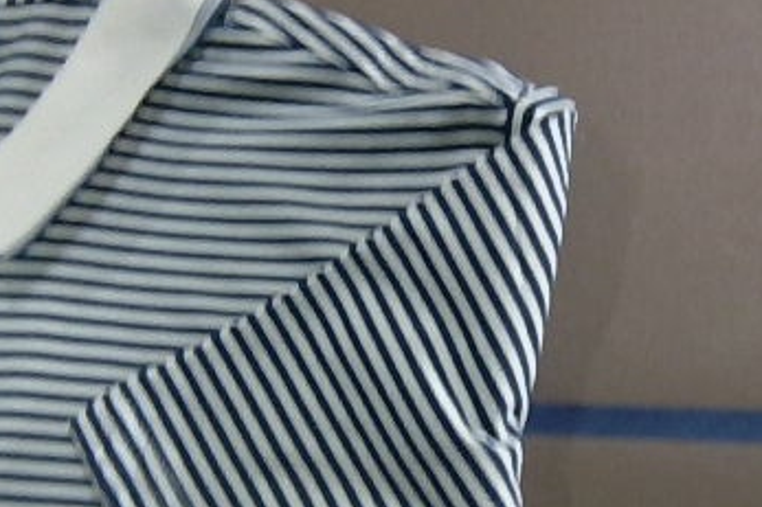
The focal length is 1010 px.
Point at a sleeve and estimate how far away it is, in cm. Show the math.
Location: (308, 475)
Edge pixels: (75, 433), (518, 453)
Apparent size = √((518 - 75)² + (453 - 433)²) = 443 px
Actual size ≈ 13.2 cm
Distance from the camera = focal length · actual size / apparent size = 1010 · 13.2 / 443 = 30.1 cm
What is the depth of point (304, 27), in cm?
32.2
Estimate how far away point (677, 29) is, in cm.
33.3
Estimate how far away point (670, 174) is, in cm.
32.1
